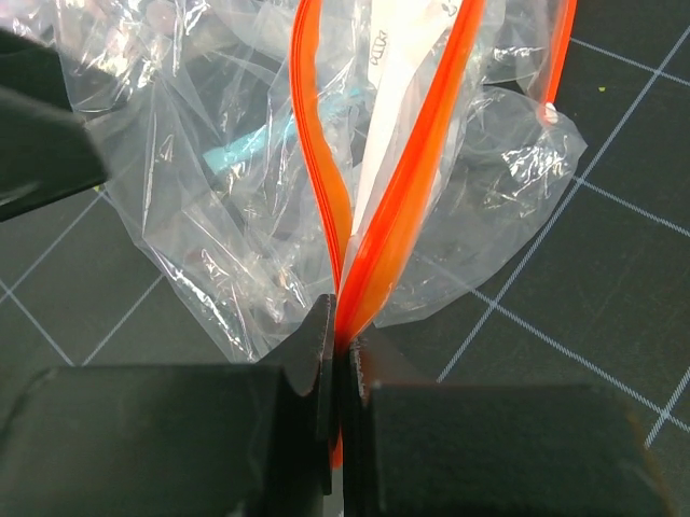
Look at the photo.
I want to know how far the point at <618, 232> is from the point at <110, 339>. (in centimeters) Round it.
Roughly 36cm in a straight line.
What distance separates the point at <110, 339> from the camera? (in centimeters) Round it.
The camera is 31cm from the point at <110, 339>.
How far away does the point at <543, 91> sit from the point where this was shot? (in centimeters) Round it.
Roughly 29cm.
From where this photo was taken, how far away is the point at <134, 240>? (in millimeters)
Its depth is about 337mm.
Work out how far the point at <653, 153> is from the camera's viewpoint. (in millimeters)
Roughly 286mm from the viewpoint.
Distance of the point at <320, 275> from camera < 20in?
yes
